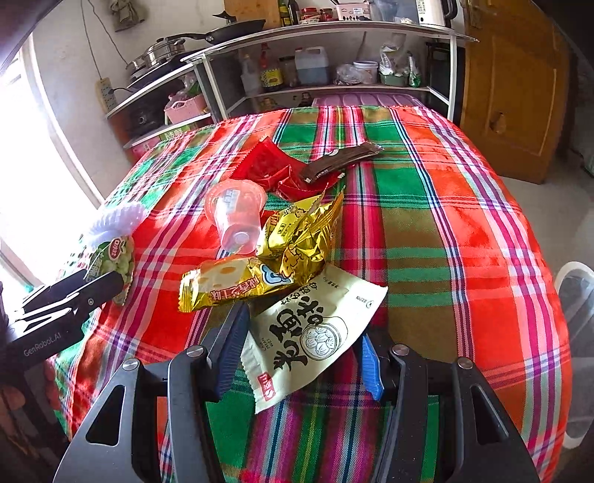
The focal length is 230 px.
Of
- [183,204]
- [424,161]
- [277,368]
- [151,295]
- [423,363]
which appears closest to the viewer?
[423,363]

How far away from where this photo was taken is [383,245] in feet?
0.464

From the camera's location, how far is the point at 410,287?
0.394 feet

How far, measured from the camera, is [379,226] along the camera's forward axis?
15.2 cm

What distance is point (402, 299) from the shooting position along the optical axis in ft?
0.384

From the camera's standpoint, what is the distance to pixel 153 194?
25.4 centimetres

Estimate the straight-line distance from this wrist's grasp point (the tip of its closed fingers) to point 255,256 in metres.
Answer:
0.041

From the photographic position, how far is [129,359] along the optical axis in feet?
0.206

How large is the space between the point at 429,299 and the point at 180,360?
0.127 metres

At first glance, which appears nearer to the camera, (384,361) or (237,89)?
(384,361)

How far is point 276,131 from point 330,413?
0.302m

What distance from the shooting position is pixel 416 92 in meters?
0.842

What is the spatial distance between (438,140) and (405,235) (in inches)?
6.79

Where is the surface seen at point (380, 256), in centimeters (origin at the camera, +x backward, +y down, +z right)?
(-13.7, 0.4, 5.3)

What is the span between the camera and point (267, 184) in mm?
179

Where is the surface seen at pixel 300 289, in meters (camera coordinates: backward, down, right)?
(-0.123, 0.021, 0.003)

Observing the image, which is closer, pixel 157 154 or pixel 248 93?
pixel 157 154

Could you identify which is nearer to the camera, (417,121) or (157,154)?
(417,121)

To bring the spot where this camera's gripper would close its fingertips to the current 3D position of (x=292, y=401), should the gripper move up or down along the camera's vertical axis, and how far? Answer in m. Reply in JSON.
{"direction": "down", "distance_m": 0.038}

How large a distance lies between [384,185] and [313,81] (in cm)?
107.0

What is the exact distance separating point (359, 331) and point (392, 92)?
124.2cm

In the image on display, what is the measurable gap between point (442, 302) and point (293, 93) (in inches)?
49.20

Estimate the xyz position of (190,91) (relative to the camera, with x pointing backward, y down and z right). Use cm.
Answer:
(-75.9, -71.0, -47.0)

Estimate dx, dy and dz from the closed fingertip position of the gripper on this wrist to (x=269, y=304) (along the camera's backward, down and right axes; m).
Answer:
(-0.001, -0.005, -0.016)

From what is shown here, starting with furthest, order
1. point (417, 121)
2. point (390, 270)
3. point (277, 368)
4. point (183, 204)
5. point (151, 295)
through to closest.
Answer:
1. point (417, 121)
2. point (183, 204)
3. point (151, 295)
4. point (390, 270)
5. point (277, 368)

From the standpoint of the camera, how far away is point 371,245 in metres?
0.143

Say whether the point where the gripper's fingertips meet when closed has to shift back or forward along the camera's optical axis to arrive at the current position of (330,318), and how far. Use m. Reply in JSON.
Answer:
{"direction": "back", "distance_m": 0.023}
